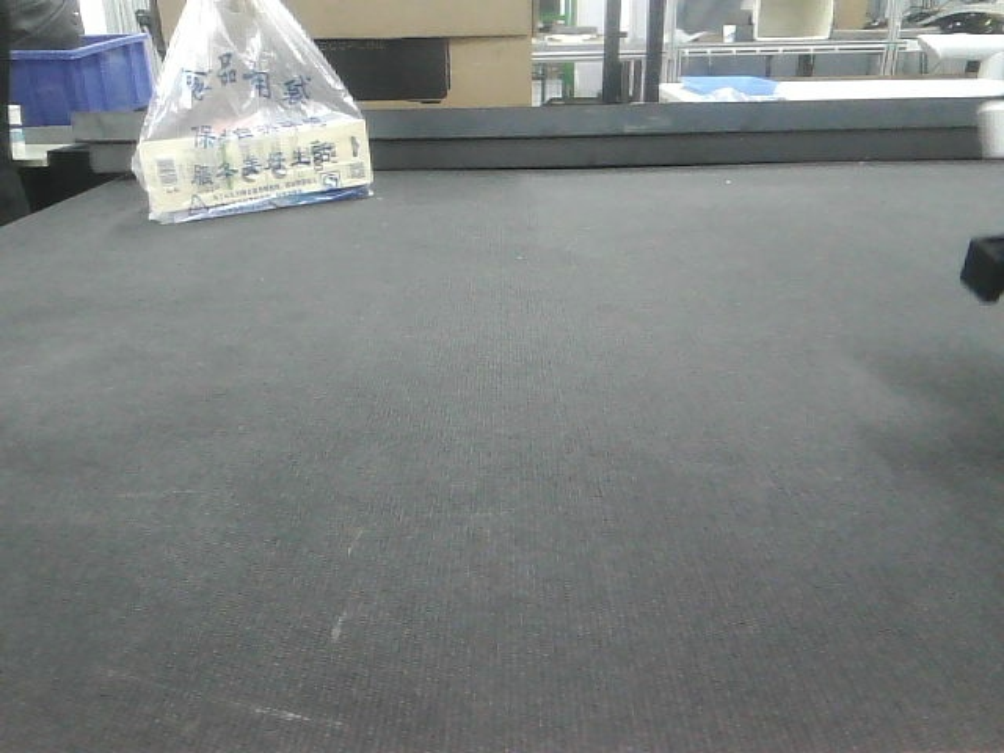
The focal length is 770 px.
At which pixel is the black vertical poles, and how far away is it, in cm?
(611, 40), 206.5 cm
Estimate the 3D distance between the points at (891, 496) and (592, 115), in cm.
78.3
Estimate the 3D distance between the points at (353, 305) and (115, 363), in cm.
16.2
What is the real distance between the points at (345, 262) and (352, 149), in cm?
27.1
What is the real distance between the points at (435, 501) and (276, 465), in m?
0.08
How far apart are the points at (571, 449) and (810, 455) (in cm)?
11.1
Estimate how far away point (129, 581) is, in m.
0.28
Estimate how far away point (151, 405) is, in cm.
42.1
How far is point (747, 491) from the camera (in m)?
0.34
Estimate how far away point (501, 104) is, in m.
1.03
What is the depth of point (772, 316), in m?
0.53
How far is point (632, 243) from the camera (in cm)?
70.5
